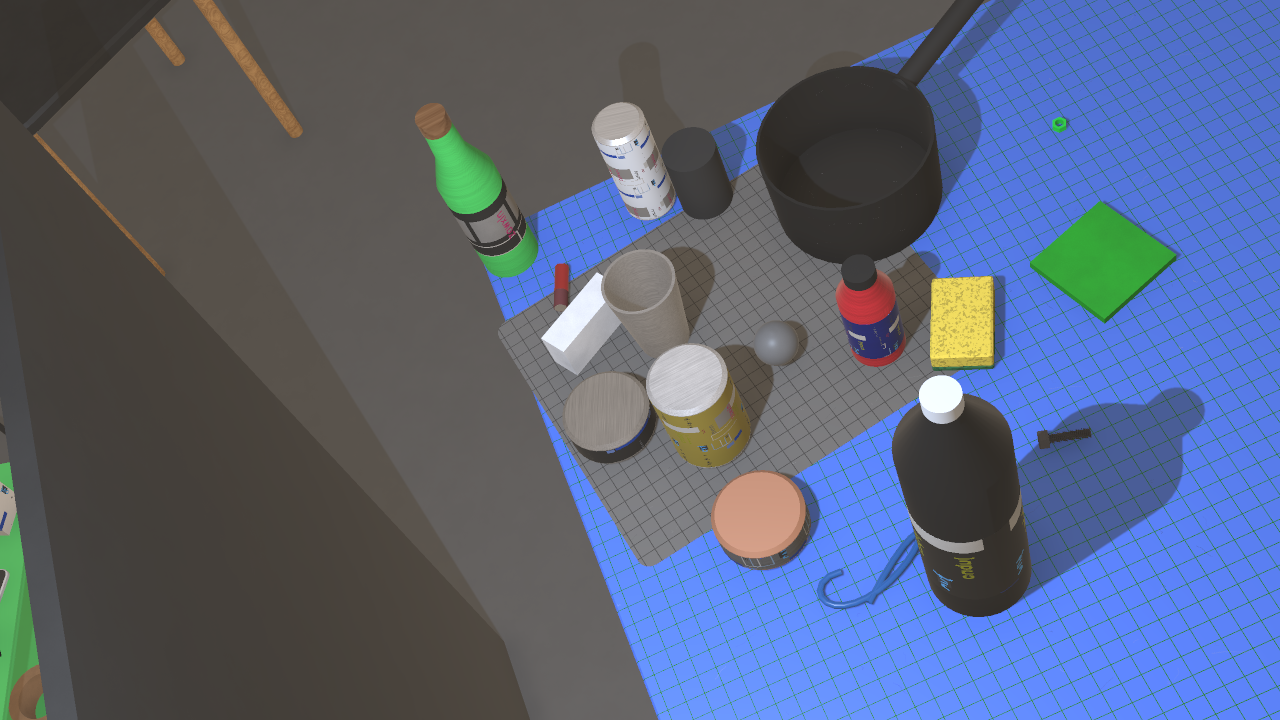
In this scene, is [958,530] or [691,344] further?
[691,344]

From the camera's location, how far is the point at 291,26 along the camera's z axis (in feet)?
10.751

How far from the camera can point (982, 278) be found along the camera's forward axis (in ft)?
4.909

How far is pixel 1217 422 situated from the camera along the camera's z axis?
4.575ft

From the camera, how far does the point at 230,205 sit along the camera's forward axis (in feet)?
10.076

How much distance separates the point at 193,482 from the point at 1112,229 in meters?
0.865

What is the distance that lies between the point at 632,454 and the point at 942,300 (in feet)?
1.053

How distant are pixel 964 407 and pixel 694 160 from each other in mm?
531

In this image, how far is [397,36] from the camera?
10.441ft

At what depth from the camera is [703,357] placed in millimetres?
1432

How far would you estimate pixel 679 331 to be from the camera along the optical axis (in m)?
1.546

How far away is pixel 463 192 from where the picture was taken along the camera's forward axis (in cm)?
155.4

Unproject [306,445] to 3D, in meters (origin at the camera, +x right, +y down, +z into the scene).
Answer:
(-0.380, 0.098, 1.851)

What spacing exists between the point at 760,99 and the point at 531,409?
2.287 feet

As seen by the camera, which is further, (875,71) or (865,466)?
(875,71)

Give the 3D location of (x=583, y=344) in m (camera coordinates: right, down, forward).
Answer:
(-0.055, -0.015, 1.573)

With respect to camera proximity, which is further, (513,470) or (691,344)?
(513,470)
